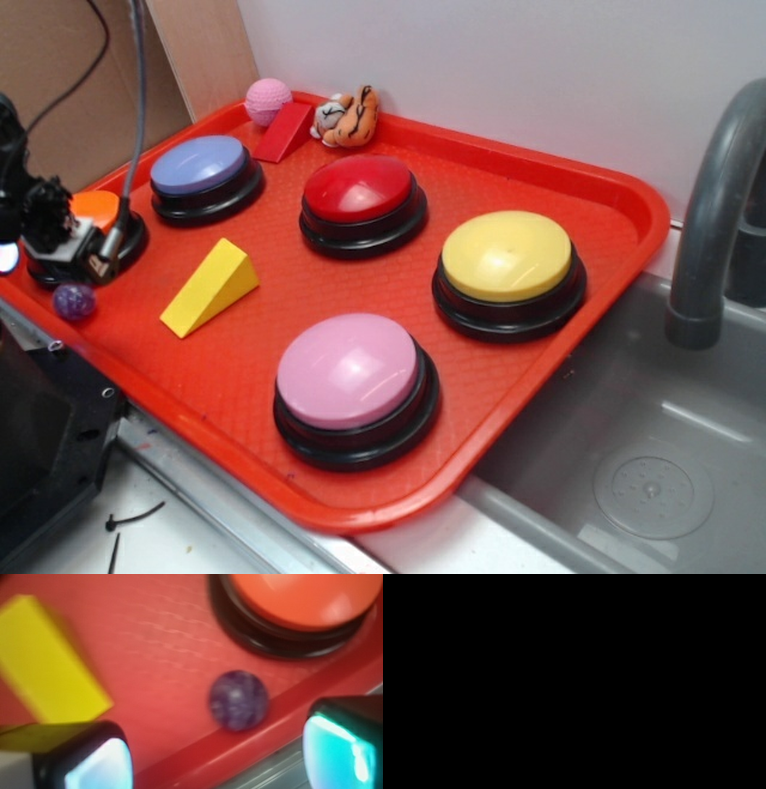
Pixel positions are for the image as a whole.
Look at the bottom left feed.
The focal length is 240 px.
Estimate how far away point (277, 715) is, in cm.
10.6
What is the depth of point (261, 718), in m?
0.101
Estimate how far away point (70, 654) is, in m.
0.106
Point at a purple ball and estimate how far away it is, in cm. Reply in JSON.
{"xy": [239, 701], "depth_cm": 9.7}
